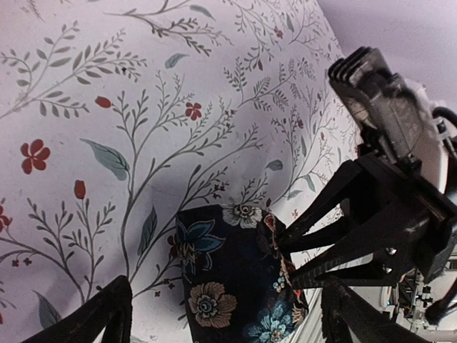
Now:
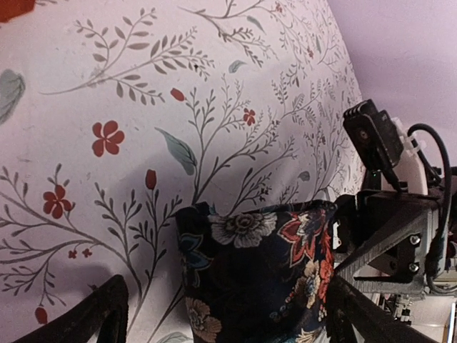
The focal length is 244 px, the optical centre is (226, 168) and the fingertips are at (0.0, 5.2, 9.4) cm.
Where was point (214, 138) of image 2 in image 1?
[149, 139]
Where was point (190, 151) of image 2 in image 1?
[120, 156]
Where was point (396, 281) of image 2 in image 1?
[374, 278]
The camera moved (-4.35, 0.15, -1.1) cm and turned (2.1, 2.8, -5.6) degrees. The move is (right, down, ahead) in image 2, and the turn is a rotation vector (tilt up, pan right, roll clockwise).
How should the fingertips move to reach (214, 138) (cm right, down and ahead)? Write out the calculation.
Same point in image 1: (149, 139)
Lens distortion: small
Without the rotation = (149, 139) rotated by (-2.1, -2.8, 5.6) degrees = (139, 140)
Parallax in x = 139 - 214 = -75 px
Pixels from centre = 139 - 226 = -87 px
Depth = (focal length · move right - pixels from centre · move ahead) / parallax = (244 · (-4.35) - (-87) · (-1.1)) / (-75) = (-1061.4 - 95.7) / (-75) = -1157.1 / (-75) = 15.4 cm
Right of the camera = (x - centre x) · depth / focal length = (214 - 226) · 15.4 / 244 = -0.8 cm
Down from the camera = (y - centre y) · depth / focal length = (138 - 168) · 15.4 / 244 = -1.9 cm
Offset = (right, down, depth) - fingertips = (-0.8, -1.9, 15.4) - (0.0, 5.2, 9.4) = (-0.8, -7.1, 6.0) cm
Between the fingers? no
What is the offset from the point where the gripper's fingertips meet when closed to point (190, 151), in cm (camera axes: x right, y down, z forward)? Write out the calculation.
Same point in image 1: (120, 156)
Lens distortion: small
Without the rotation = (120, 156) rotated by (-2.1, -2.8, 5.6) degrees = (107, 154)
Parallax in x = 107 - 190 = -83 px
Pixels from centre = 107 - 226 = -119 px
Depth = (focal length · move right - pixels from centre · move ahead) / parallax = (244 · (-4.35) - (-119) · (-1.1)) / (-83) = (-1061.4 - 130.9) / (-83) = -1192.3 / (-83) = 14.4 cm
Right of the camera = (x - centre x) · depth / focal length = (190 - 226) · 14.4 / 244 = -2.1 cm
Down from the camera = (y - centre y) · depth / focal length = (151 - 168) · 14.4 / 244 = -1.0 cm
Offset = (right, down, depth) - fingertips = (-2.1, -1.0, 14.4) - (0.0, 5.2, 9.4) = (-2.1, -6.2, 5.0) cm
Between the fingers? no
